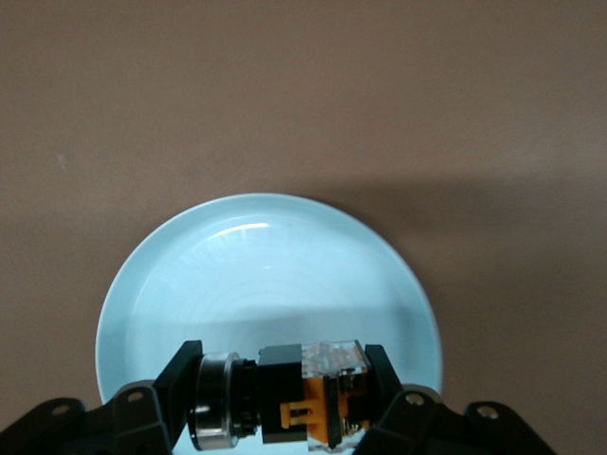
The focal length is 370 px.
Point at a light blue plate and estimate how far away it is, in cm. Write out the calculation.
Pixel: (248, 272)
Edge pixels: (105, 300), (420, 288)
Apparent size = √((420 − 105)² + (300 − 288)²) = 315 px
Actual size ≈ 16.3 cm
Depth = focal length × actual size ÷ apparent size = 370 × 16.3 ÷ 315 = 19.1 cm
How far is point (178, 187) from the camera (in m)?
0.204
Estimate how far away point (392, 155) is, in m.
0.197
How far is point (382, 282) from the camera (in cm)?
19.1
